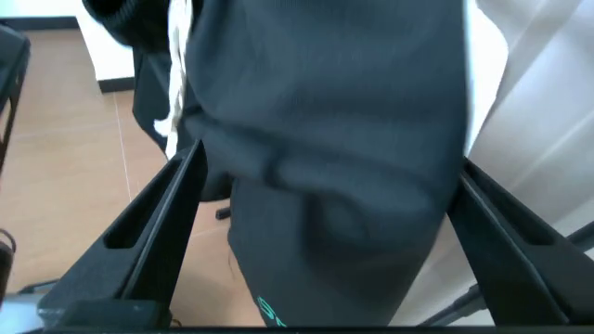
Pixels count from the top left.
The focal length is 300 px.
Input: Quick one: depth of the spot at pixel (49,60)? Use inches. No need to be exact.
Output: It's roughly 69 inches from the lens.
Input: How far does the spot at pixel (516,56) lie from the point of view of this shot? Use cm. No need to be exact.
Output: The spot at pixel (516,56) sits about 53 centimeters away.
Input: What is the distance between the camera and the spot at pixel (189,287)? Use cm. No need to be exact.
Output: It's 114 centimeters away.
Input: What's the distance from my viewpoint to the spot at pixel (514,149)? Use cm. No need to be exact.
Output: It's 59 centimeters away.
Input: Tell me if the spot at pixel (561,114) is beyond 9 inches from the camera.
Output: yep
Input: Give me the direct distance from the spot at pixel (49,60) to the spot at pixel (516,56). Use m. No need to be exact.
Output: Somewhere around 2.26 meters.
